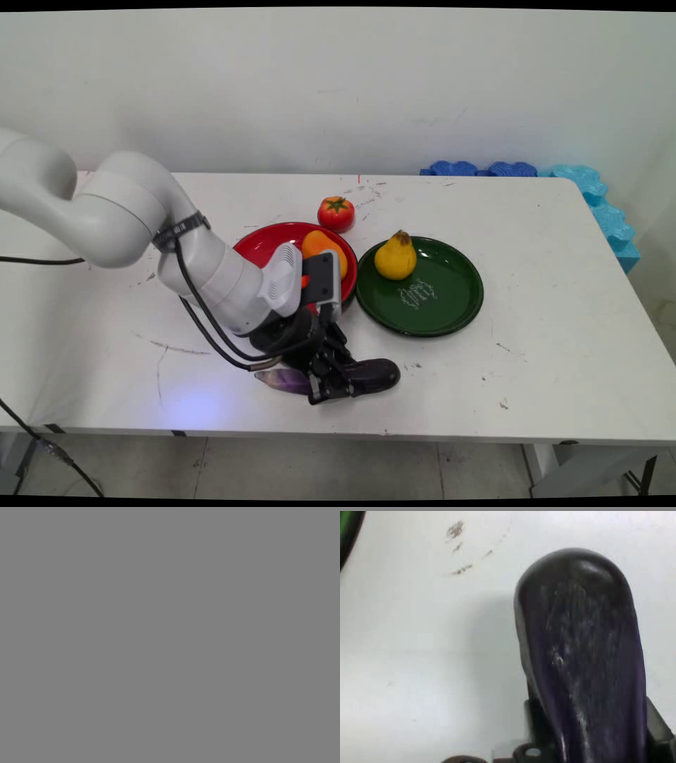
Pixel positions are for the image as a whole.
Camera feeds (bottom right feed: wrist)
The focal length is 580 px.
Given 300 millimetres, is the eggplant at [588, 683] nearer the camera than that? Yes.
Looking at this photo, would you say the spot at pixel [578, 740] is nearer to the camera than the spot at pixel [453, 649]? Yes.
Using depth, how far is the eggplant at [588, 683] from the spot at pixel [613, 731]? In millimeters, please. The Euclidean distance from the eggplant at [588, 683] to the spot at pixel [613, 731] measures 15 millimetres.
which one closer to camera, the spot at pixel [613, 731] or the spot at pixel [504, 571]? The spot at pixel [613, 731] and the spot at pixel [504, 571] differ in depth, and the closer of them is the spot at pixel [613, 731].
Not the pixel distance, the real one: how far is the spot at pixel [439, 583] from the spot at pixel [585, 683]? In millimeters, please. The distance from the spot at pixel [439, 583] to the spot at pixel [585, 683] is 109 millimetres.
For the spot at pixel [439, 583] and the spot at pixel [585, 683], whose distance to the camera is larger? Of the spot at pixel [439, 583] and the spot at pixel [585, 683], the camera is farther from the spot at pixel [439, 583].
